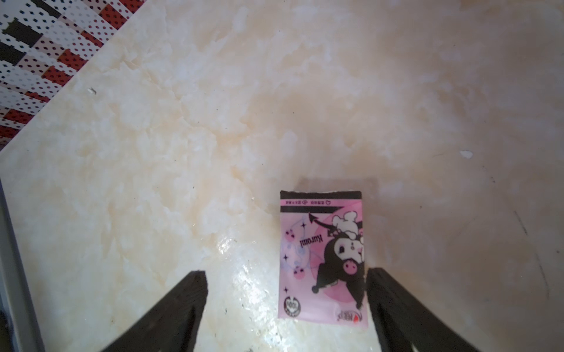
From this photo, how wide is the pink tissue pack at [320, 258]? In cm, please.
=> 5.0 centimeters
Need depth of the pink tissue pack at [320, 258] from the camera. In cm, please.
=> 11.8 centimeters
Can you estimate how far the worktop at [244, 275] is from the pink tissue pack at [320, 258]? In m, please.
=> 0.068 meters
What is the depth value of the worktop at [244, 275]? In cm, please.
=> 15.3 centimeters
